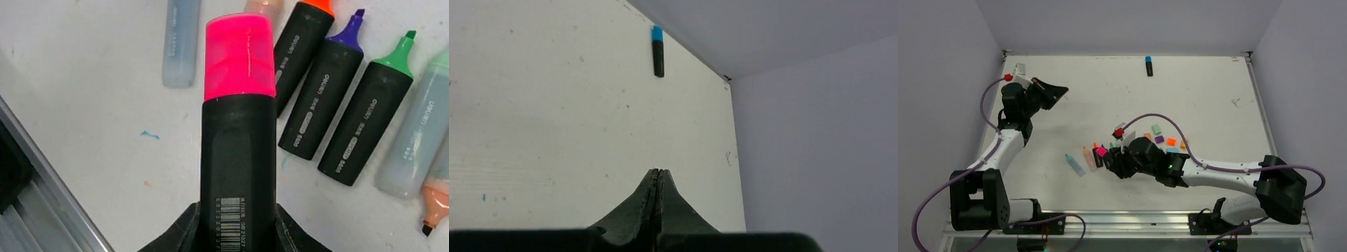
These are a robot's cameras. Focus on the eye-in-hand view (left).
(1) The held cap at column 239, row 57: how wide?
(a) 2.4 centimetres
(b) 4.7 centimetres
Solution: a
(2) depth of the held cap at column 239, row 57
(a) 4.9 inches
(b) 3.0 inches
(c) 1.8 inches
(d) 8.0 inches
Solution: a
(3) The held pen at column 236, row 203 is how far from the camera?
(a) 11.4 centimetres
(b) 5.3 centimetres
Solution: a
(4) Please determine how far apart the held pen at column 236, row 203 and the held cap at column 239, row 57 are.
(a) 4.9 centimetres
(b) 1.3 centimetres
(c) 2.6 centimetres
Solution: a
